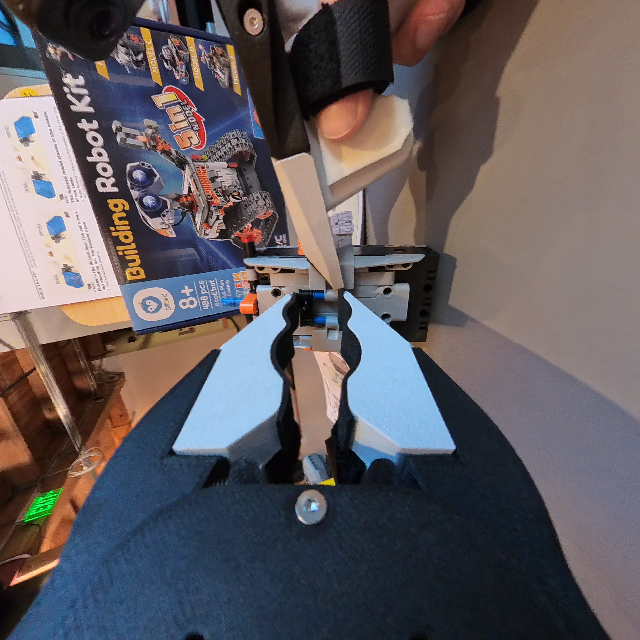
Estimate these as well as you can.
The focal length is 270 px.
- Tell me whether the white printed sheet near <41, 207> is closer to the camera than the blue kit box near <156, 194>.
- No
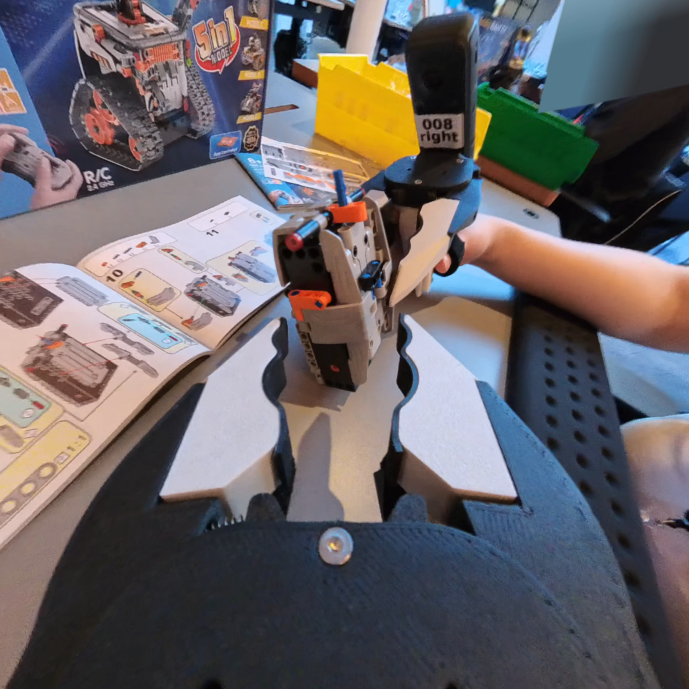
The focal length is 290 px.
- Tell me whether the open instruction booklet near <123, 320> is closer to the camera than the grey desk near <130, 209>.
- Yes
